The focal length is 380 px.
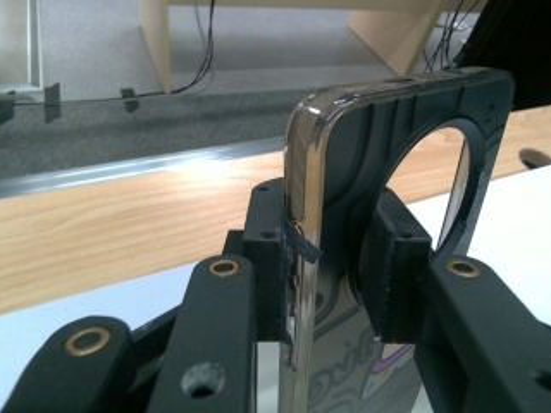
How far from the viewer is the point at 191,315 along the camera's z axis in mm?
59

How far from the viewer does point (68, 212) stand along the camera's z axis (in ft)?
0.875

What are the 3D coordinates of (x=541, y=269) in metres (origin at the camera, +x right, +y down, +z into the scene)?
(0.207, 0.049, 0.286)

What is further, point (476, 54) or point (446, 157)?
point (476, 54)

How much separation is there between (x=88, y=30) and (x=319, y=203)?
200.1 cm

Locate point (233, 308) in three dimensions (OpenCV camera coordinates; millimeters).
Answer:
(-7, 17, 61)

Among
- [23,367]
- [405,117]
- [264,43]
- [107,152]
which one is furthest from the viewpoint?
[264,43]

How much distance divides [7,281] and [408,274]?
0.802ft

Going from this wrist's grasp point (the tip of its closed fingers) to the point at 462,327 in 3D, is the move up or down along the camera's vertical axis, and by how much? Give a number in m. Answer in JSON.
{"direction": "down", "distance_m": 0.017}

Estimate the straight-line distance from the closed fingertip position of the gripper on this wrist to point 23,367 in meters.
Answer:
0.177

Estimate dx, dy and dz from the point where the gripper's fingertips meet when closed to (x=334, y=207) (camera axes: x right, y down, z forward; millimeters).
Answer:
(1, -2, -33)

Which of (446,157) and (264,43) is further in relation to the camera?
(264,43)

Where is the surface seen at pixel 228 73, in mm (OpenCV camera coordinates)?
(-210, -592, 1660)

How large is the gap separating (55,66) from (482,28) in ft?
5.372

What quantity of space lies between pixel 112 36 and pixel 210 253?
1777 millimetres

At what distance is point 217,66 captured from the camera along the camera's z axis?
1.680 metres

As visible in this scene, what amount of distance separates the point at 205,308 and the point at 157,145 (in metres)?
1.314

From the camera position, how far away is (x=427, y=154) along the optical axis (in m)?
0.392

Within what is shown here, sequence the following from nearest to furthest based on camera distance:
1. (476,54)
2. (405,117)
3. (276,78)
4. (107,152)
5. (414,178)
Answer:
(405,117) < (414,178) < (107,152) < (476,54) < (276,78)

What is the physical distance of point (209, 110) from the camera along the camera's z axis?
146.7 centimetres

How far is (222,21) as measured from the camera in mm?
1954

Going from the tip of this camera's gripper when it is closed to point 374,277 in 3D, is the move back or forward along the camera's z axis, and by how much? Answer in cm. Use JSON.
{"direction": "back", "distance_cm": 3.1}

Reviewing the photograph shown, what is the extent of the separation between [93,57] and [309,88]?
92.7 centimetres

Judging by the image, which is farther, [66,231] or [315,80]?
[315,80]

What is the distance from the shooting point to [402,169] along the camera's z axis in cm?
36.7

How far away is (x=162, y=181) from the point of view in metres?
0.302

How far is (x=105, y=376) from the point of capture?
0.050 metres
